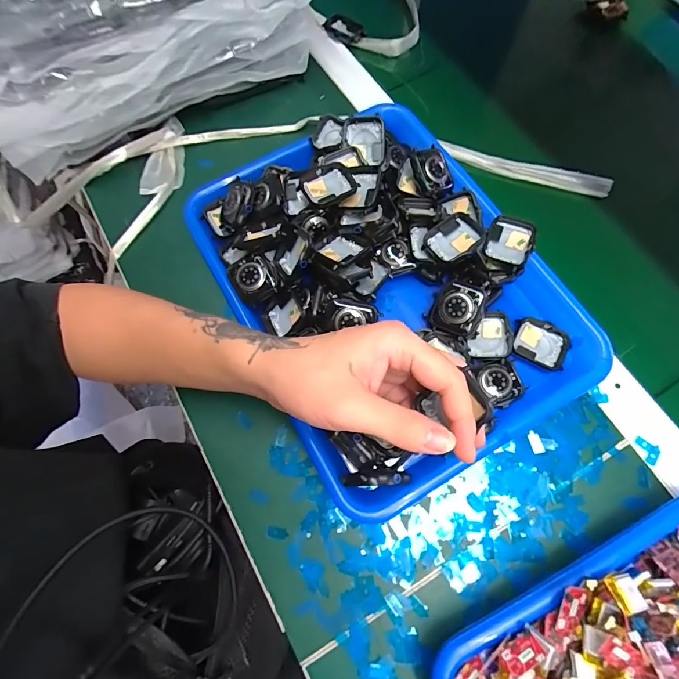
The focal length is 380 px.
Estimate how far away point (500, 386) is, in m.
0.30
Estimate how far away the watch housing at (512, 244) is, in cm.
32.3
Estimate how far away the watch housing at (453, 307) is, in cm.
31.1
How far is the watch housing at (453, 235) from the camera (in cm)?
31.8
